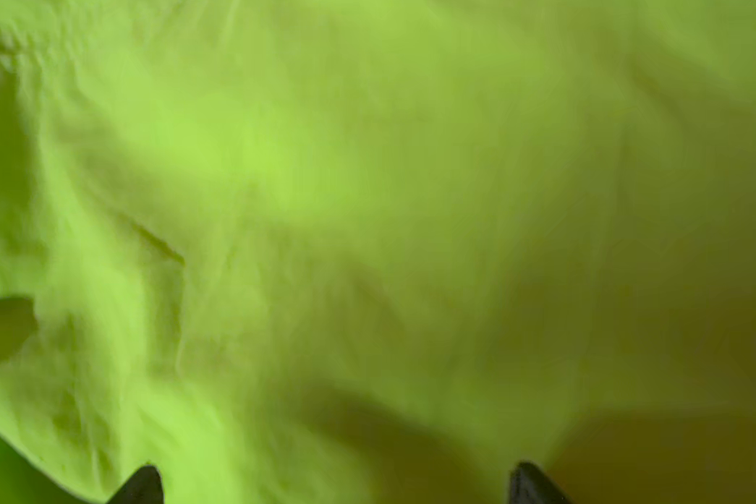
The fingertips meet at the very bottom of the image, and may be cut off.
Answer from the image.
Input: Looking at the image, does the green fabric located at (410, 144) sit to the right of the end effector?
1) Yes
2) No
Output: 1)
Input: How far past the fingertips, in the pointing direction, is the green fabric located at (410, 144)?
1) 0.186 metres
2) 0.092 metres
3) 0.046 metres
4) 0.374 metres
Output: 3)
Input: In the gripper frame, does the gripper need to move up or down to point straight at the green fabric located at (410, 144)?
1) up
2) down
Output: 1)
